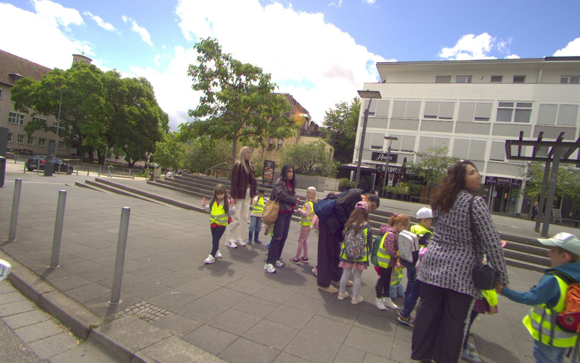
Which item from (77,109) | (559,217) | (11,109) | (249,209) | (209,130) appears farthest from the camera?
(11,109)

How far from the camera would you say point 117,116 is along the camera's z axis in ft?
163

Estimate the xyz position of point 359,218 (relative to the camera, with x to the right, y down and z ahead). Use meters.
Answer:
(0.78, 0.32, 3.44)

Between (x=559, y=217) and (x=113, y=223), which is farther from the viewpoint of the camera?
(x=559, y=217)

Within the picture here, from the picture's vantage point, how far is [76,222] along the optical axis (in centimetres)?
629

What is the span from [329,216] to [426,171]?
24052 mm

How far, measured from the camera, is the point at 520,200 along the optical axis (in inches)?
1017

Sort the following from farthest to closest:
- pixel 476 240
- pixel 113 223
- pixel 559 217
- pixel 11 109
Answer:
pixel 11 109
pixel 559 217
pixel 113 223
pixel 476 240

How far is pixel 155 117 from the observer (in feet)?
181

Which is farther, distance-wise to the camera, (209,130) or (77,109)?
(77,109)

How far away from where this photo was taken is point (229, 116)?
15.5 metres

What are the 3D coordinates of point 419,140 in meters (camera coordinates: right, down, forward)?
(12.54, -4.59, 29.19)

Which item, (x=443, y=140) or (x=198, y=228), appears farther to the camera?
(x=443, y=140)

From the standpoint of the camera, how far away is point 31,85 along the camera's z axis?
4529cm

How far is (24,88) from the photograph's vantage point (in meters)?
45.8

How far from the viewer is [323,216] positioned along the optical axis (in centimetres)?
370

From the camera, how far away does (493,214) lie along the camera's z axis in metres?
2.08

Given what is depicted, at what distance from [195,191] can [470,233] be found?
1254 cm

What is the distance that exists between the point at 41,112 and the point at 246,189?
206ft

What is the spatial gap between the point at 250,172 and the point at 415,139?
2738cm

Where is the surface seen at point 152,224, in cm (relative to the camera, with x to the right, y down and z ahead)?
(-322, 77, 692)

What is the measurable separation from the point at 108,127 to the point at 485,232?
67.3 metres

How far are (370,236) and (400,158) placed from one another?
28421 mm
